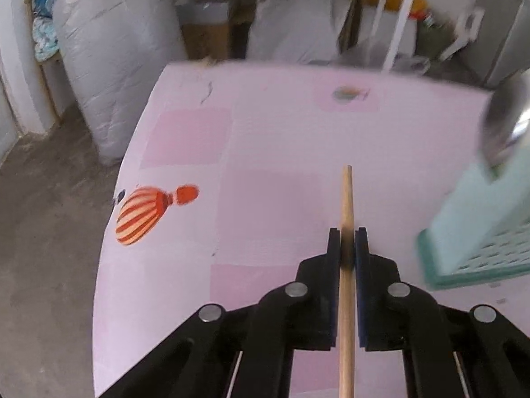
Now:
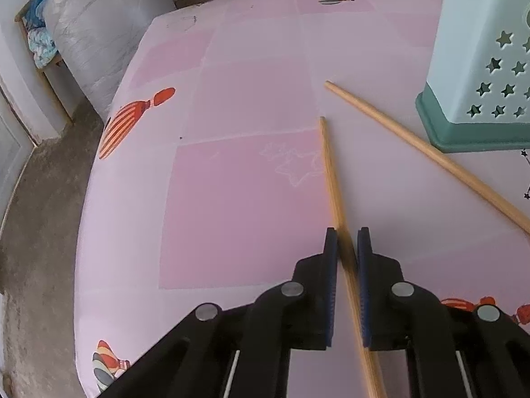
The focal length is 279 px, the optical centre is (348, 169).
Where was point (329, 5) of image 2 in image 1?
[343, 102]
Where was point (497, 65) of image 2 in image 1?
[491, 245]
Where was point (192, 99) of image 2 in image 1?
[217, 205]
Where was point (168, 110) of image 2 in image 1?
[192, 214]
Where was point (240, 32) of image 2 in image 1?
[258, 123]
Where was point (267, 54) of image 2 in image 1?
[287, 163]
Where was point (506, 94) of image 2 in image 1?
[491, 256]
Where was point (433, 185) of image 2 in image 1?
hidden
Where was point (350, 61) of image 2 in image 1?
[363, 185]
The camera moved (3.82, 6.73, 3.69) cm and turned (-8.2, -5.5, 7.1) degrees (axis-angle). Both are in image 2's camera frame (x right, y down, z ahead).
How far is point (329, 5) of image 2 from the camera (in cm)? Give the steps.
Same point in image 1: (343, 102)
Lens distortion: too large to triangulate
Estimated depth ≈ 31.3 cm
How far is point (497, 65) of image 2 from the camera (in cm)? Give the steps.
Same point in image 1: (491, 245)
Lens distortion: too large to triangulate
Estimated depth ≈ 12.0 cm
